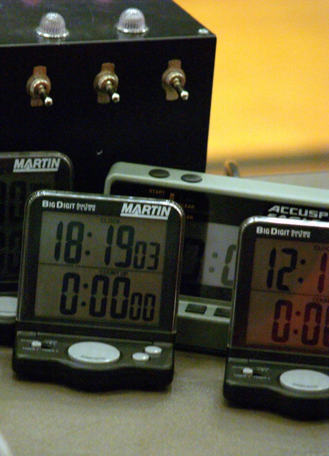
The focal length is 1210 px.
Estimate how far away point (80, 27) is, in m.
0.834
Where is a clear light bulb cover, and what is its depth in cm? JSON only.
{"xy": [52, 26], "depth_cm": 80.4}
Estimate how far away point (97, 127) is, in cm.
83.1
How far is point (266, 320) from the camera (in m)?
0.765
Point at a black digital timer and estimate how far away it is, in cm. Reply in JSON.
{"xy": [98, 291], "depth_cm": 77.6}
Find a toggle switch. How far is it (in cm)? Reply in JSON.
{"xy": [106, 84], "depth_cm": 81.0}
